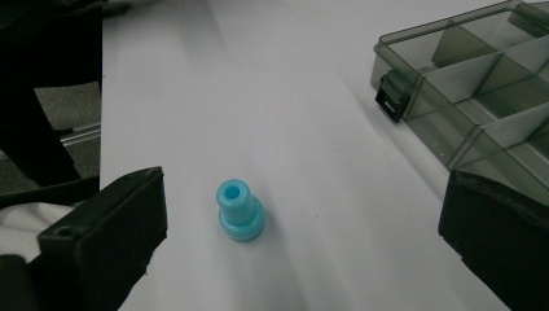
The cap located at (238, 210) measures 2.6 cm across.
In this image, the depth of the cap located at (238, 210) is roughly 14.6 cm.
